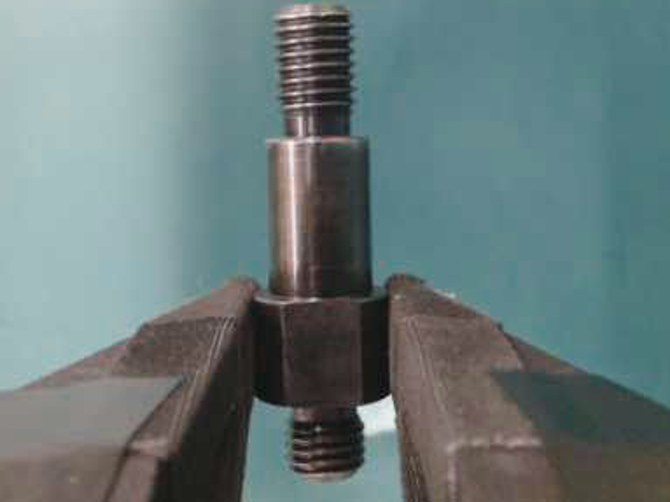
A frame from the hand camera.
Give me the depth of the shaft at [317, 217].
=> 6 in
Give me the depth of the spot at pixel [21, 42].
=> 9 in
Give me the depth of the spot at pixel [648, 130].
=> 9 in
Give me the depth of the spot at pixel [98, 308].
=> 9 in
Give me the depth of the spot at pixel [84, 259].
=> 9 in
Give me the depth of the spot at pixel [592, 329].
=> 9 in
